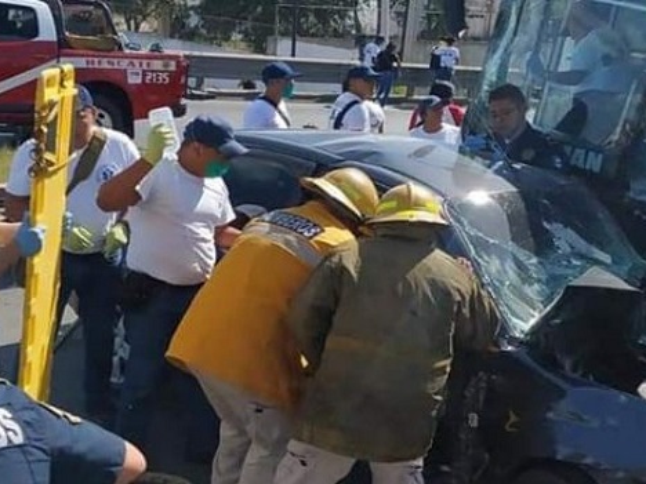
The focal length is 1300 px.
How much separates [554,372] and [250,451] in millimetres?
1132

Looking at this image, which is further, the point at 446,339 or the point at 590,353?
the point at 590,353

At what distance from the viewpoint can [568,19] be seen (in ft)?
22.7

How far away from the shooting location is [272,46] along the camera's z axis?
32793 millimetres

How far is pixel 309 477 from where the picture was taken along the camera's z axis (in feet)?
14.3

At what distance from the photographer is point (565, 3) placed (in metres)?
7.04

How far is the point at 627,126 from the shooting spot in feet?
20.5

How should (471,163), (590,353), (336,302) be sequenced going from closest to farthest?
(336,302)
(590,353)
(471,163)

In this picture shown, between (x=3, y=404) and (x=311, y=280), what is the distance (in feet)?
6.03

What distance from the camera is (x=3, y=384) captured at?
2607 millimetres

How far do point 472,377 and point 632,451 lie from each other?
643 mm

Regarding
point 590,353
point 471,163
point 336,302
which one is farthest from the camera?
point 471,163

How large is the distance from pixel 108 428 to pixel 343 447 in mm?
1936

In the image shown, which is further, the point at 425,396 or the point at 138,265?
the point at 138,265

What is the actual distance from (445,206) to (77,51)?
10.7 meters

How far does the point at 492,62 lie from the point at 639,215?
6.08 ft

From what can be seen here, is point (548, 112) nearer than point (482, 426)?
No

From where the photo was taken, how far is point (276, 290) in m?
4.39

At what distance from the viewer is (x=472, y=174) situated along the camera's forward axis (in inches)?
221

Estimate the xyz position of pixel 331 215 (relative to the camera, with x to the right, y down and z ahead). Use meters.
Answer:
(0.03, -0.09, 4.55)

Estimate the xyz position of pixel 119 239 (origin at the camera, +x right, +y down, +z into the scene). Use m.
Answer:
(-0.88, -0.01, 5.57)

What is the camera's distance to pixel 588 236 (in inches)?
213

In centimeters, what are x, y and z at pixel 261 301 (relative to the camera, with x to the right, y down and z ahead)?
(-21, 20, 439)
